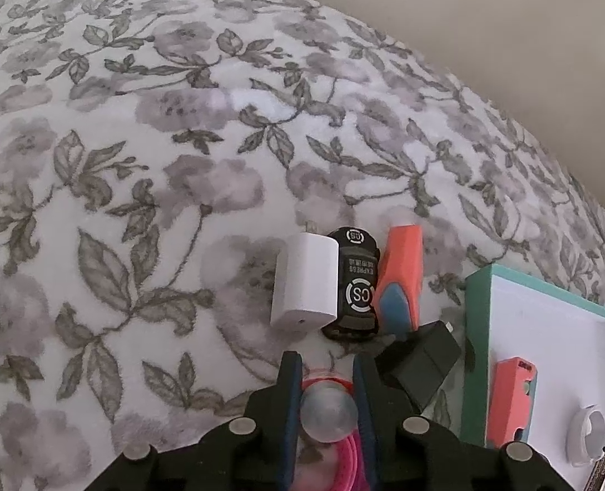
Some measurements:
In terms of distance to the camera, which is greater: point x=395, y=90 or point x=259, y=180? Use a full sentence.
From the camera's viewpoint, the farther of point x=395, y=90 and point x=259, y=180 is point x=395, y=90.
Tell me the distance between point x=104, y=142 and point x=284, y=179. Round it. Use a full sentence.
The direct distance between point x=104, y=142 and point x=284, y=179 works out to 13 cm.
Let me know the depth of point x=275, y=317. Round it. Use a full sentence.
Looking through the camera, point x=275, y=317 is about 18 cm away.
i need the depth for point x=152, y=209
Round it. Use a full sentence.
Point x=152, y=209 has a depth from the camera of 20 cm.
